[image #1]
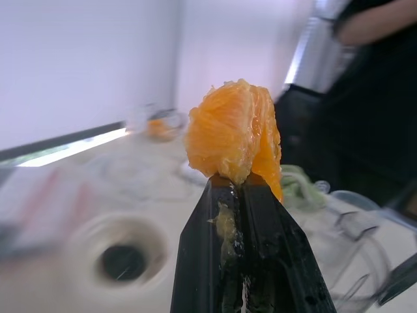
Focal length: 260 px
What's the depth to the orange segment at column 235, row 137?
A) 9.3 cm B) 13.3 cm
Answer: A)
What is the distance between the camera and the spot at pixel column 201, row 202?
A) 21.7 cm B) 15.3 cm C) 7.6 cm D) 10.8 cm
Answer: C)
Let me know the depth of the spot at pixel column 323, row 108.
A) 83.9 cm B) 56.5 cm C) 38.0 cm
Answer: A)
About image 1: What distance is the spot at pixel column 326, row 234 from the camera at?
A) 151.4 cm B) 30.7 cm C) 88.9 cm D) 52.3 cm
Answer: D)
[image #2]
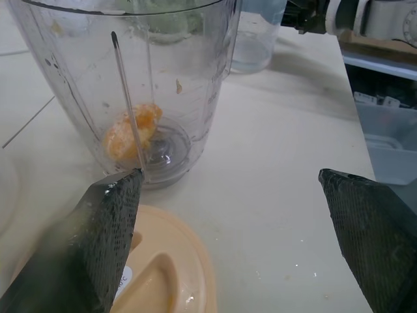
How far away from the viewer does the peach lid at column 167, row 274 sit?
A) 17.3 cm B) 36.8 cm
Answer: A)
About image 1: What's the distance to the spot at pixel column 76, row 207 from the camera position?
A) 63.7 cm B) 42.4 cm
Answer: B)
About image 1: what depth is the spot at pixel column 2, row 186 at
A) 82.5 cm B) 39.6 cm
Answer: B)
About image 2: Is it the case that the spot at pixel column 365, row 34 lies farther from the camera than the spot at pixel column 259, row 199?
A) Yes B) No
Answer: A)
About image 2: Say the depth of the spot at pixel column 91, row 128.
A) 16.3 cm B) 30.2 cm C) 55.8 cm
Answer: A)
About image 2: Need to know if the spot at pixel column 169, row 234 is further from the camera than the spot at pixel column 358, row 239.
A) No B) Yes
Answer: B)
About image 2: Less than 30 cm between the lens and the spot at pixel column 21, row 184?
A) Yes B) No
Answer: A)
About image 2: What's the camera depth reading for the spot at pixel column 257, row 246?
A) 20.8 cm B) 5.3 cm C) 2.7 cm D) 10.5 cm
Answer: A)
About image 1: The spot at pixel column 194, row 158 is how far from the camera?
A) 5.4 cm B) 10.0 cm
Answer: B)
